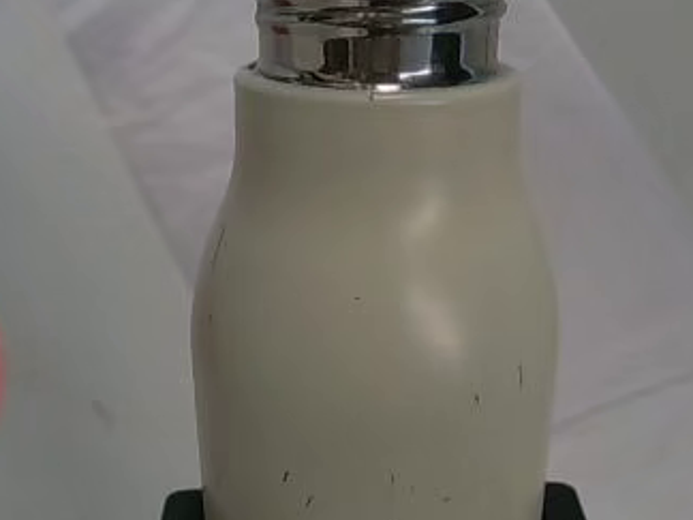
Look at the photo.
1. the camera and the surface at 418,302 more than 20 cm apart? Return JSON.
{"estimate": false}
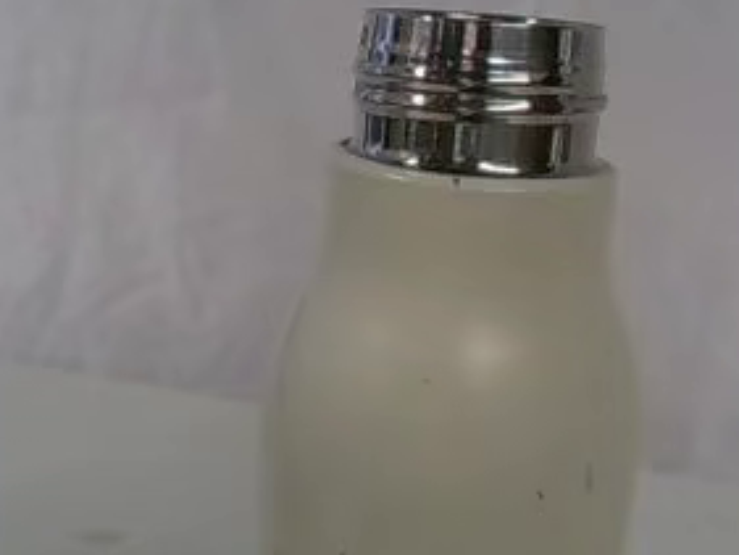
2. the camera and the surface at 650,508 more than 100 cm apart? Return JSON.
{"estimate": false}
